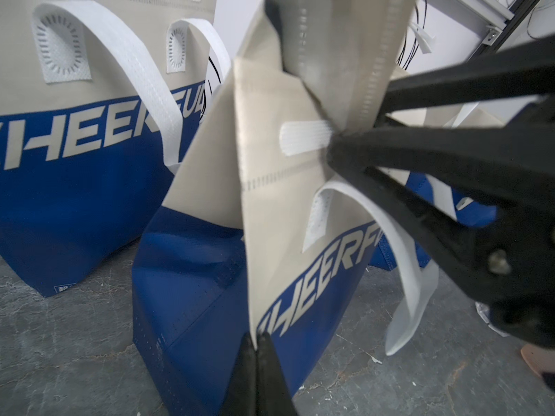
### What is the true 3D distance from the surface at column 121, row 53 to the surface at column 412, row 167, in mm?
135

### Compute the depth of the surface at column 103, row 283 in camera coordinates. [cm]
24

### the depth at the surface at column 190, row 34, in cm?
19

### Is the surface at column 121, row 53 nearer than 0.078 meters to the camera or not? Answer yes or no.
No

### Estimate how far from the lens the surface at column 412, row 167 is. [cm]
8

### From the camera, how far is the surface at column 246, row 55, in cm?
6

